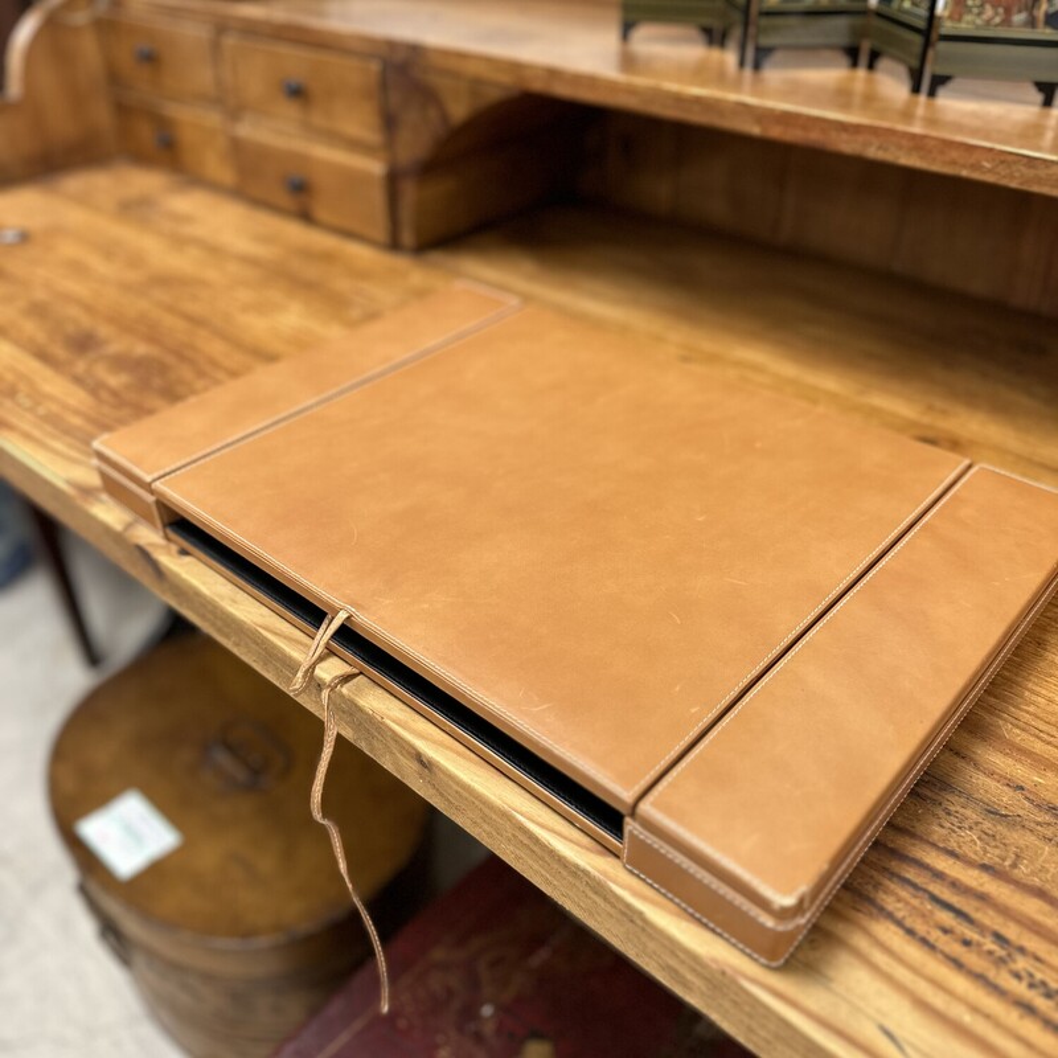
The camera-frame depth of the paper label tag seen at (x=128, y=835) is 47.9 inches.
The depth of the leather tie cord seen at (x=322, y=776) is 30.0 inches.
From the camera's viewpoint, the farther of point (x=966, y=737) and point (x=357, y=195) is point (x=357, y=195).
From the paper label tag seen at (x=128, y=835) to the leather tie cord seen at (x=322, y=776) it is 20.2 inches.
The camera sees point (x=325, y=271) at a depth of 47.4 inches.
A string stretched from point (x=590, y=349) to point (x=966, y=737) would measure 14.1 inches.
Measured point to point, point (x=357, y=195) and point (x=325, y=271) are 3.2 inches apart.
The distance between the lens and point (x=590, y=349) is 38.8 inches.
